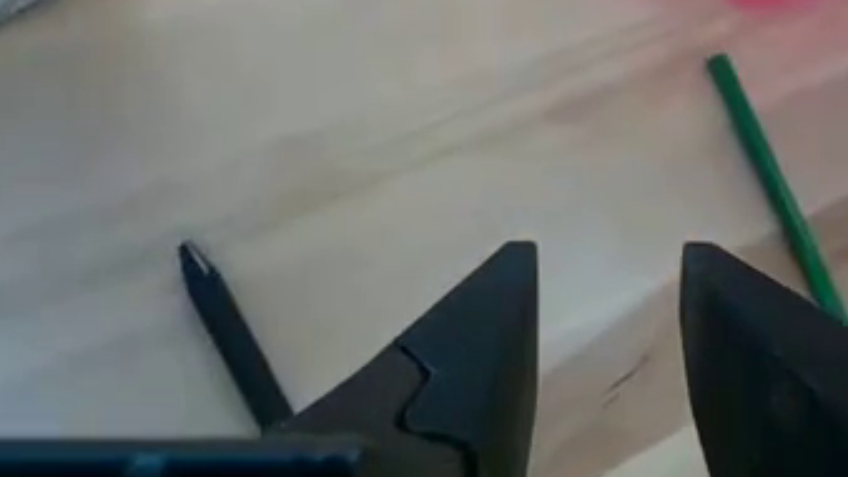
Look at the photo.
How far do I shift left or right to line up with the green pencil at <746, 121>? Around 0.062 m to the right.
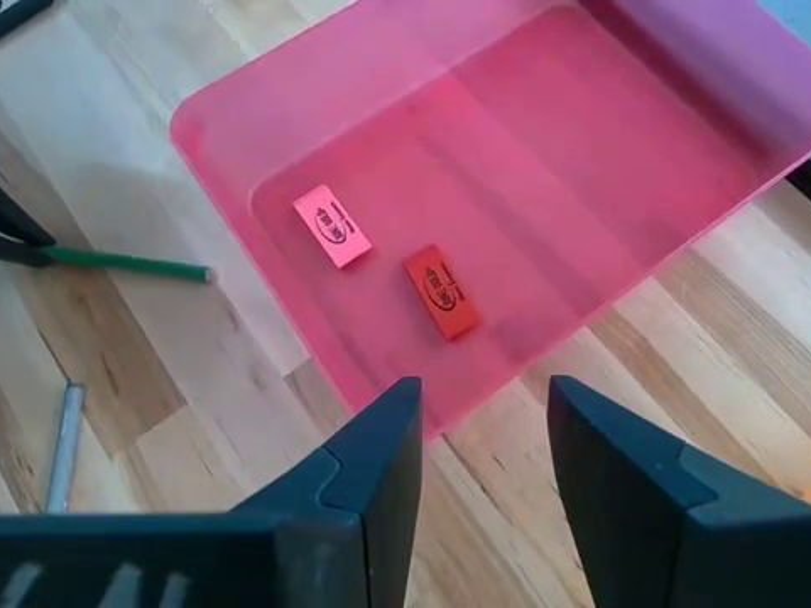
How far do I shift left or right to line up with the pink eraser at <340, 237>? Around 0.062 m to the left.
